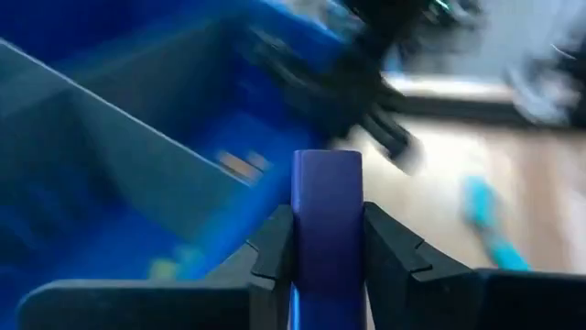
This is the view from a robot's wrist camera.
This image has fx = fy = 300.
- the spot at pixel (x=457, y=289) observed depth: 4.7 cm
- the block seen at (x=327, y=220)-the spot at pixel (x=120, y=292) closer to camera: the spot at pixel (x=120, y=292)
- distance camera to the spot at pixel (x=356, y=40): 24.3 cm
- depth margin the spot at pixel (x=504, y=211) over the spot at pixel (x=129, y=307): 33.4 cm
